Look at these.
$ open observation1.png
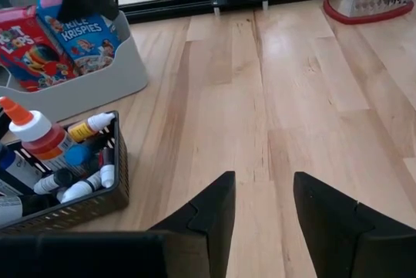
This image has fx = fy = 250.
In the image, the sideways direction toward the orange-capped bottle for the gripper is left.
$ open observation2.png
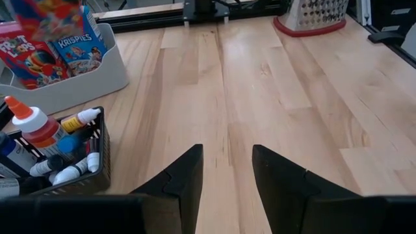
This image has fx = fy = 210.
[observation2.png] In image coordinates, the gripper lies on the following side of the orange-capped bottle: right.
